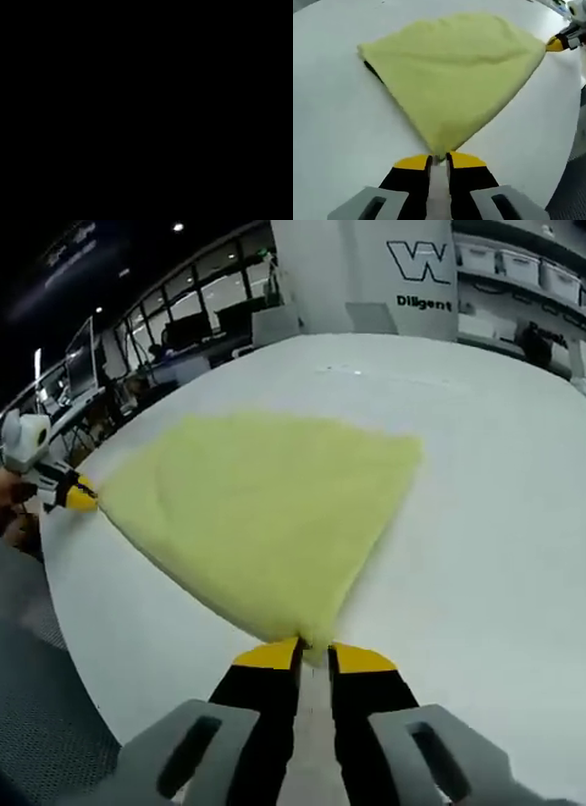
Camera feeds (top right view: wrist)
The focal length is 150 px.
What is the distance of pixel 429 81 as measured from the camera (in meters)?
0.178

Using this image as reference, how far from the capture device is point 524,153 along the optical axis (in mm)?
140

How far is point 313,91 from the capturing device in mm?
150

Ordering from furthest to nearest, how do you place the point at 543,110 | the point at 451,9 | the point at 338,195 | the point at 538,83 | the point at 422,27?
the point at 451,9 → the point at 422,27 → the point at 538,83 → the point at 543,110 → the point at 338,195

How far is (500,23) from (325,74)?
0.413 m

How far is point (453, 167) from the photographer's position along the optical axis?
0.301ft

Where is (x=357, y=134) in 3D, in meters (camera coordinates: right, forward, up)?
(-0.084, 0.133, -0.028)

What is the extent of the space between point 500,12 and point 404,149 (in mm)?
515

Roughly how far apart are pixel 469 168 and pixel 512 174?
0.073 m

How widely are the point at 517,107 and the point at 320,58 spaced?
1.086ft

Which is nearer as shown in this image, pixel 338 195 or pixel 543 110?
pixel 338 195

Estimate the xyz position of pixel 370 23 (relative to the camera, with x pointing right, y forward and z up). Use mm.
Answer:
(-158, 259, 190)

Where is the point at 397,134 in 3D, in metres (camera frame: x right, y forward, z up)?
(-0.042, 0.141, -0.025)

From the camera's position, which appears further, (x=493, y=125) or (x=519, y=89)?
(x=519, y=89)

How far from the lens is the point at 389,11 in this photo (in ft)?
0.996

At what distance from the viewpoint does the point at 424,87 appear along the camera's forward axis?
0.565ft

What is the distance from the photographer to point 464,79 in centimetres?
18.7

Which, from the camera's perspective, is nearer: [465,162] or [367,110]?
[465,162]

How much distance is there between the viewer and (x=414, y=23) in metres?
0.255

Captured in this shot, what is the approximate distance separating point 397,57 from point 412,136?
4.60 inches

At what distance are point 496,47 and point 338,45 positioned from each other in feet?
0.998

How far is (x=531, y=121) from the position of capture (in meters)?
0.164

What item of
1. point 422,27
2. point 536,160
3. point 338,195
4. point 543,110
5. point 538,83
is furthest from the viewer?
point 422,27
